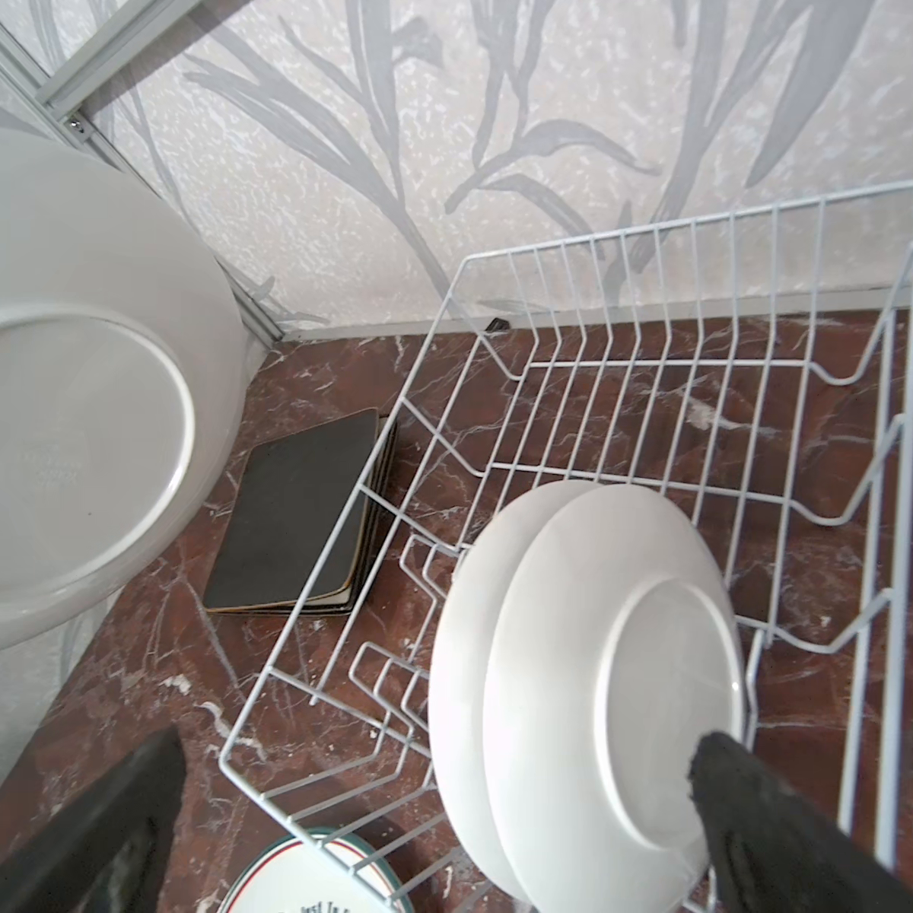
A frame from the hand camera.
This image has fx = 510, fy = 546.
**In image terms, is the smaller plate at pixel x=289, y=879 left of the end effector?**
yes

**How much further along its pointing direction must the tool tip go to reach the level of the round plate at pixel x=613, y=673? Answer in centimetres. Reply in plain English.**
I'd say 9.6 centimetres.

**What's the forward offset of the smaller plate at pixel x=289, y=879 from the fingertips along the tool axis? Answer in centimetres. Reply in plain English.**
Around 14.2 centimetres forward.

